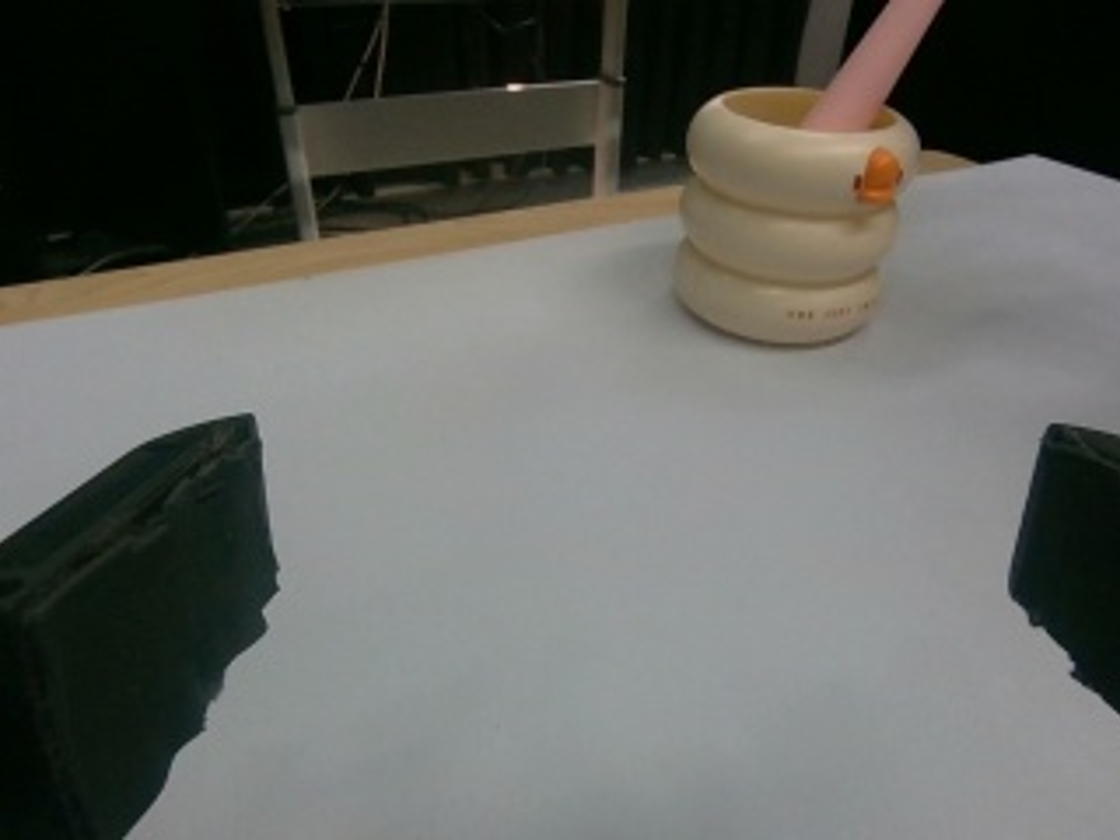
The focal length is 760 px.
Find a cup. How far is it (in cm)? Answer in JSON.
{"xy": [789, 218], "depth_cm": 32.5}
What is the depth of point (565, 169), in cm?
228.4
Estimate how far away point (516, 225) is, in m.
0.525
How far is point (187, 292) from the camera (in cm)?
43.1
